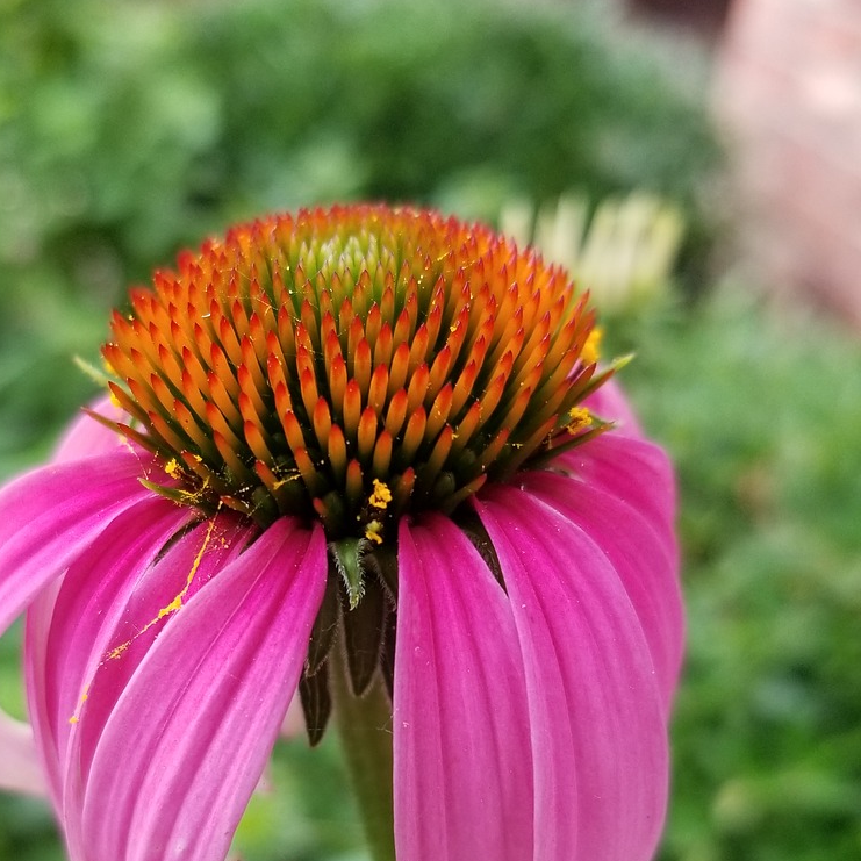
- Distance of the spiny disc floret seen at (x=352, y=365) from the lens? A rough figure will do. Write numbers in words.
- one hundred twenty-one millimetres
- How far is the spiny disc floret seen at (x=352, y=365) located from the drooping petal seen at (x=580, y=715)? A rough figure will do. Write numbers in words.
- thirty-one millimetres
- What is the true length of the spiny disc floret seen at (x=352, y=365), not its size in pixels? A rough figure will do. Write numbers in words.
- thirty-four millimetres
